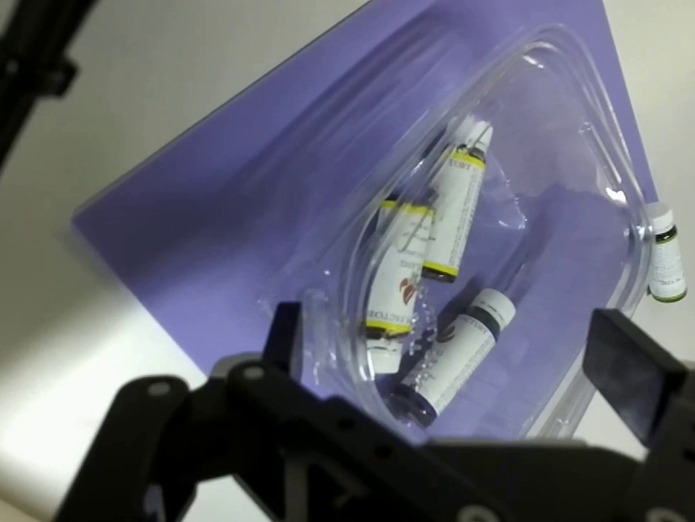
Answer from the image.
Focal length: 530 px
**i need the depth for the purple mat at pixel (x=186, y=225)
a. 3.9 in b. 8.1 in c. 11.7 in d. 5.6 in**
b

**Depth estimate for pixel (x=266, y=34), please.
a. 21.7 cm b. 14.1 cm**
a

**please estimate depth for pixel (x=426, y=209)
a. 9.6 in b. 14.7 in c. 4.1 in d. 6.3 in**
a

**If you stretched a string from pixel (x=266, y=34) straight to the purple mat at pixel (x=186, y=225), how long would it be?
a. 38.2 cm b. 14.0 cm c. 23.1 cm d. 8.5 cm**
d

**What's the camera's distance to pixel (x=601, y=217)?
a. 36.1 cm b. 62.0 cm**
a

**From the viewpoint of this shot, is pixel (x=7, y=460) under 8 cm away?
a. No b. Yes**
a

